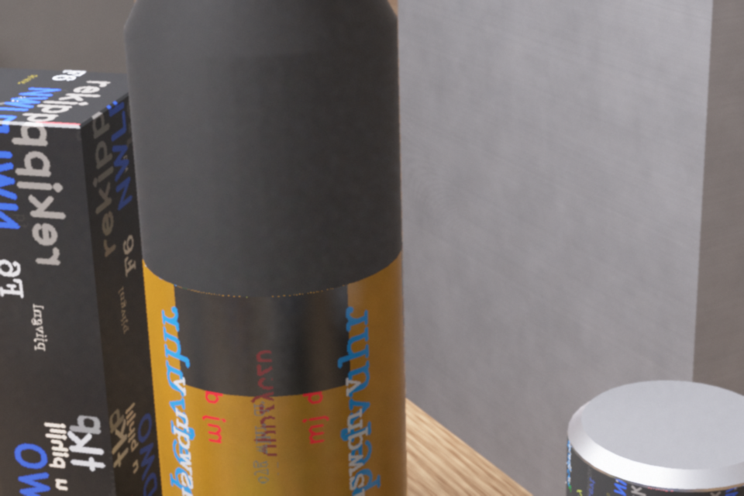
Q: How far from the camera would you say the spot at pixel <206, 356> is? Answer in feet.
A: 1.6ft
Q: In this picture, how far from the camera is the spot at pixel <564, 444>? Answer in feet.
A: 4.8ft
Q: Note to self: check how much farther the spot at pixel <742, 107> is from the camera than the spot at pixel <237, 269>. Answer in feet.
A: 2.4ft
